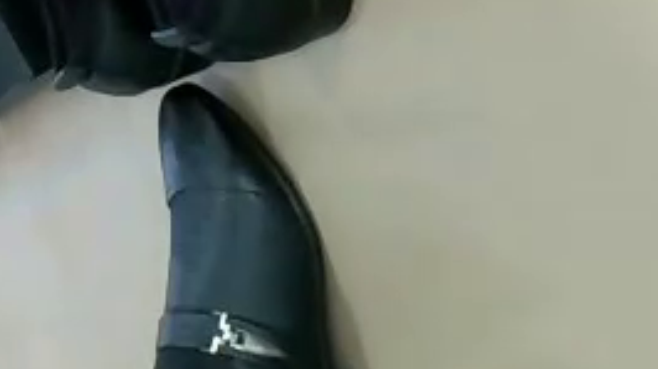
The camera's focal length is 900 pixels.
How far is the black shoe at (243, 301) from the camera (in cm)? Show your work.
Physical span ≈ 9.9 cm
Opposite edges: (163, 323), (325, 279)
Apparent span = √((325 − 163)² + (323 − 279)²) = 168 px
Depth = focal length × physical span / apparent span = 900 × 9.9 / 168 = 53.0 cm
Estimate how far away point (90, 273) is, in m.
0.758
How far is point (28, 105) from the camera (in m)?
0.750
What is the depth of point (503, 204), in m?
0.435
